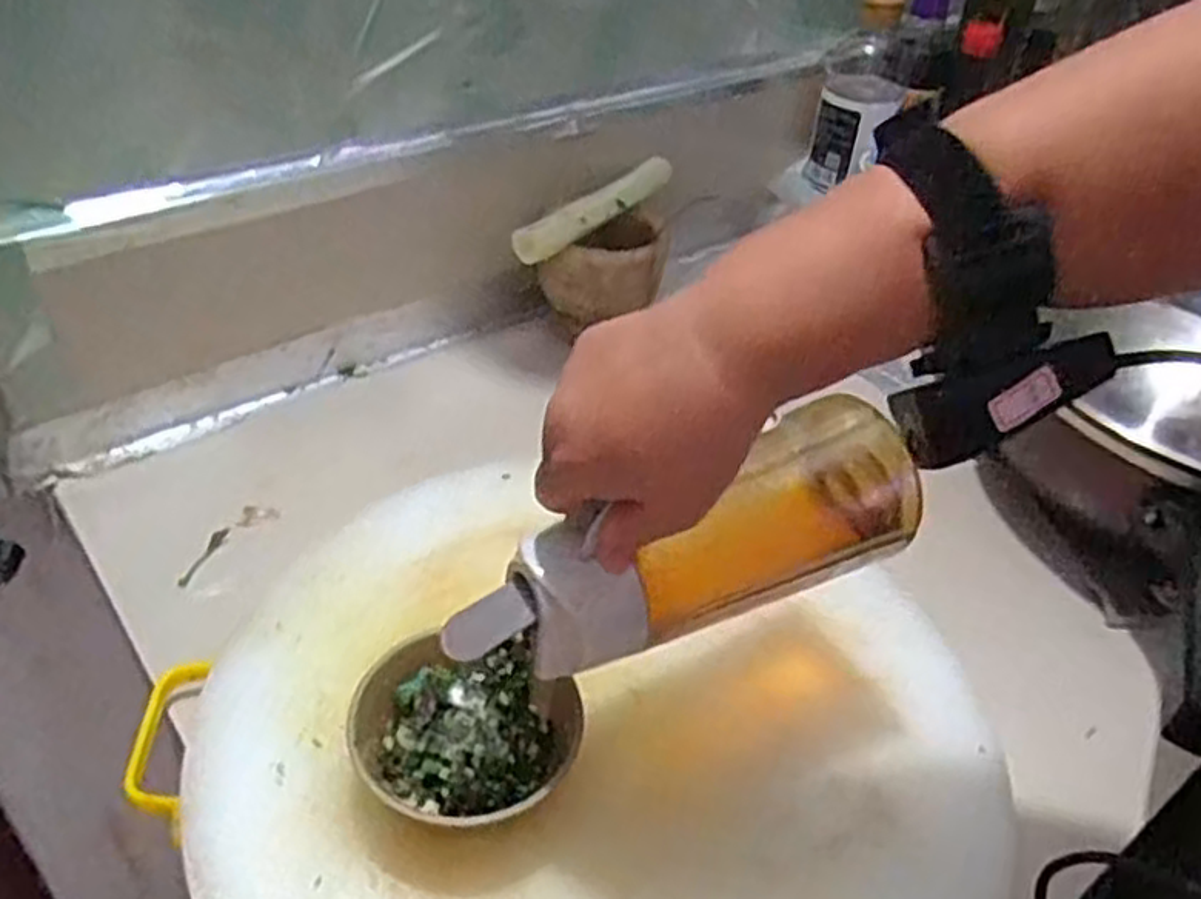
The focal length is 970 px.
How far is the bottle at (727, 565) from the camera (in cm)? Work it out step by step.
Edges: (442, 653), (909, 453)
Real size ≈ 22.5 cm
Apparent size = sqrt((909 - 442)^2 + (653 - 453)^2) = 508 px
Depth = focal length * real size / apparent size = 970 * 22.5 / 508 = 43.0 cm
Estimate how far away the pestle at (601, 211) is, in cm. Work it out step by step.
Edges: (514, 253), (672, 168)
Real size ≈ 14.4 cm
Apparent size = sqrt((672 - 514)^2 + (253 - 168)^2) = 179 px
Depth = focal length * real size / apparent size = 970 * 14.4 / 179 = 78.0 cm
